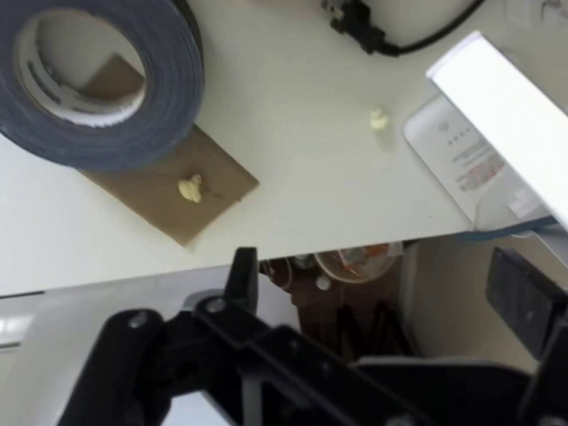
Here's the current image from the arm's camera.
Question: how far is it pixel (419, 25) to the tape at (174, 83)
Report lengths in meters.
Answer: They're about 0.19 m apart.

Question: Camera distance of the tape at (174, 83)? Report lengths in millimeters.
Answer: About 309 mm.

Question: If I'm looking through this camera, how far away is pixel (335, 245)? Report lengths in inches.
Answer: The camera is 19 in from pixel (335, 245).

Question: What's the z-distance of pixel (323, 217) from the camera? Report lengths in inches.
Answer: Roughly 18 in from the viewpoint.

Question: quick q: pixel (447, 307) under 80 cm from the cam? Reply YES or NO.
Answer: NO

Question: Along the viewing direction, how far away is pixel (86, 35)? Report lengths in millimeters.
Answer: The depth is 322 mm.

